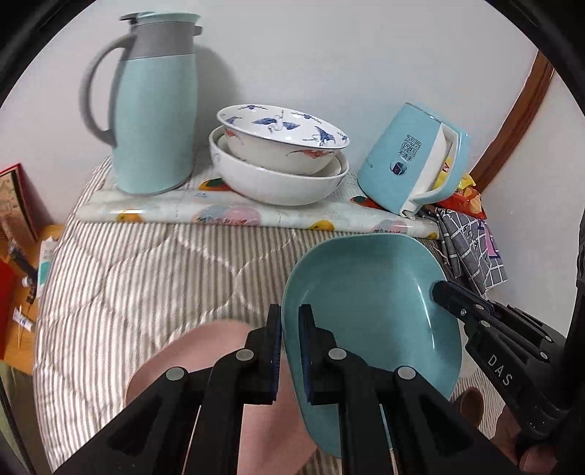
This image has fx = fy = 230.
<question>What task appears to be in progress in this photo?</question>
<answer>A gripper appears to be handling a teal dish above a pink one.</answer>
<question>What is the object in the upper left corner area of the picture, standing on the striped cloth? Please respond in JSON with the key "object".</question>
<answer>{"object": "light blue thermos jug with a grey top and handle"}</answer>
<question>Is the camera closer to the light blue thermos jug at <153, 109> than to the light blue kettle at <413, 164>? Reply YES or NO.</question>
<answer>YES.</answer>
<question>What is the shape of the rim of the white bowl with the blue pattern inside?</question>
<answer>Round, with a wavy edge</answer>
